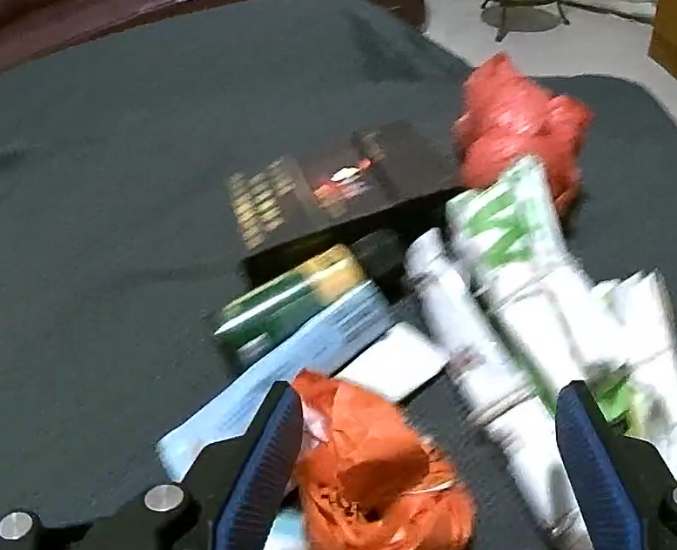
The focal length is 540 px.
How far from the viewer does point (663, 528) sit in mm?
62

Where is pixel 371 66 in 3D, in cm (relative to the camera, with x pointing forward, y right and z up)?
(37.8, 2.1, 15.4)

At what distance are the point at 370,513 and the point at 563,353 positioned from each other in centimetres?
7.1

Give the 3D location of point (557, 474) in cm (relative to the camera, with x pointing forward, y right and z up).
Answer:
(13.0, 5.7, -5.5)

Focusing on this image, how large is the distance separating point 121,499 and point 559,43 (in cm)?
184.8

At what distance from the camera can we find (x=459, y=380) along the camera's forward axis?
16.0 cm

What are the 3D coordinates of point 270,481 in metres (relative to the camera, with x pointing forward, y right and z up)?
(0.093, -0.014, -0.038)

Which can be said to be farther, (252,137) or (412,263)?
(252,137)

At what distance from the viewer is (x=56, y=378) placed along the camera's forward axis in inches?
7.35

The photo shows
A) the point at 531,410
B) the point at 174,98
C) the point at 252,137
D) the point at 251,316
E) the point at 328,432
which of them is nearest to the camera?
the point at 328,432

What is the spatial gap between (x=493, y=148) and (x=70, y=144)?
0.254m

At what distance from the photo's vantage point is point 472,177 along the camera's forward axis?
187 millimetres

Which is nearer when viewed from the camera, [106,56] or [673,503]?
[673,503]

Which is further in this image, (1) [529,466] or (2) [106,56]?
(2) [106,56]

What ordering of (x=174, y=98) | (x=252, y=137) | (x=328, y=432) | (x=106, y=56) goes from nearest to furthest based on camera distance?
(x=328, y=432) → (x=252, y=137) → (x=174, y=98) → (x=106, y=56)

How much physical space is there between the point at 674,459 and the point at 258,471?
0.106 meters

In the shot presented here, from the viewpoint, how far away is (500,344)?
0.509 ft

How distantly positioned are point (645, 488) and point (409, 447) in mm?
54

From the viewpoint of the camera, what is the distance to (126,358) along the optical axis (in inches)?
7.42

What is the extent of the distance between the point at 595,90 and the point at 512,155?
143 mm

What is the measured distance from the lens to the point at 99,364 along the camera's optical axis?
188mm

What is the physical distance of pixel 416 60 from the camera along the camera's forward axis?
407 millimetres

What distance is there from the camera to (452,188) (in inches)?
7.68
